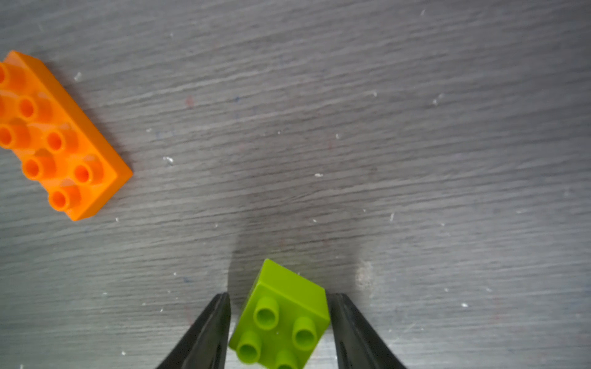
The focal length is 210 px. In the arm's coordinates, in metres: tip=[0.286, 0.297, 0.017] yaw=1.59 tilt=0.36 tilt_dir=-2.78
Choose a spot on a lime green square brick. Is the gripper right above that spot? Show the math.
Lime green square brick: pixel (281, 319)
Where the gripper would land: (288, 303)
Gap right in the picture: about -0.002 m
Gap up in the picture: about 0.002 m
Picture right, in the arm's axes = (cos(yaw), sin(yaw)) = (cos(1.59), sin(1.59)) = (-0.019, 1.000)
Picture up, in the arm's axes = (-sin(yaw), cos(yaw)) = (-1.000, -0.019)
Move = gap right * picture right + gap up * picture up = -0.002 * (-0.019, 1.000) + 0.002 * (-1.000, -0.019) = (-0.002, -0.002) m
Goal = tip + move = (0.286, 0.297) + (-0.002, -0.002) = (0.284, 0.295) m
Distance to move = sqrt((-0.002)^2 + (-0.002)^2) = 0.003 m
Lined up (within 0.02 m)? 0.003 < 0.02, so yes
